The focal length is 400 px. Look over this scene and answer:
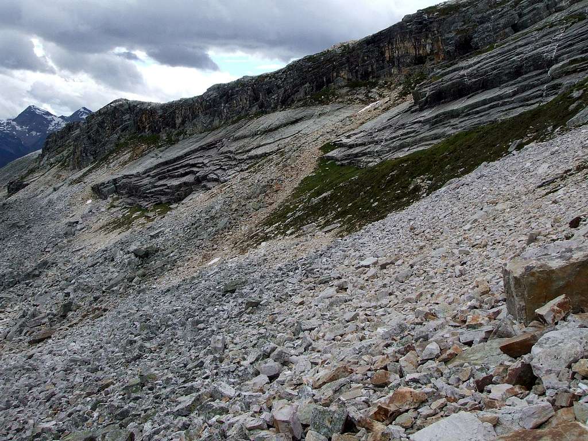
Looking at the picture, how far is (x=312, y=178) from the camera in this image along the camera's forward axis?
144ft

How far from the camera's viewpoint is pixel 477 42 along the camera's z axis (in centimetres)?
5541

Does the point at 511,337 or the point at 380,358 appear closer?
the point at 511,337

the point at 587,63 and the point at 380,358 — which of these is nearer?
the point at 380,358

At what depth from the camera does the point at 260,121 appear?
227ft

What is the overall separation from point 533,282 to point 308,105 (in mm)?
62945

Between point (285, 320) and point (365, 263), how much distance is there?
4.80 meters

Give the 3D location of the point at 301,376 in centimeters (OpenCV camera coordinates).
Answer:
(21, 430, 1102)

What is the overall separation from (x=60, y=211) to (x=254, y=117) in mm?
40260

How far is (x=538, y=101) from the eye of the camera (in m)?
31.5

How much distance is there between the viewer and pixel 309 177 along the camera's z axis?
44.8 metres

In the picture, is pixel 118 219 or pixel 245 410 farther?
pixel 118 219

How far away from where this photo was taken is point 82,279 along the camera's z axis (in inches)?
1542

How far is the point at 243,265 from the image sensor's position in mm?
27297

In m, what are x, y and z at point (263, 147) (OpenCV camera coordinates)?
(-4.44, -10.69, 59.00)

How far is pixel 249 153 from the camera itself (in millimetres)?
59594

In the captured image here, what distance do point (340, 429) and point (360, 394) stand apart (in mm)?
1194

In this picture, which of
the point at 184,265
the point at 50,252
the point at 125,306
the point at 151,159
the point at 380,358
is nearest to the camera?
the point at 380,358

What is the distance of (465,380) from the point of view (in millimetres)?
7363

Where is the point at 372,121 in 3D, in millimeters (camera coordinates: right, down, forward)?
(10029, -12674, 51281)

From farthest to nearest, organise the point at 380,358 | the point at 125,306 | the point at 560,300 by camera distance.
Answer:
the point at 125,306, the point at 380,358, the point at 560,300

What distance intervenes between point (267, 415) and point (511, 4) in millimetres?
63470

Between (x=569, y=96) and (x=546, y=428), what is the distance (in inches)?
1168
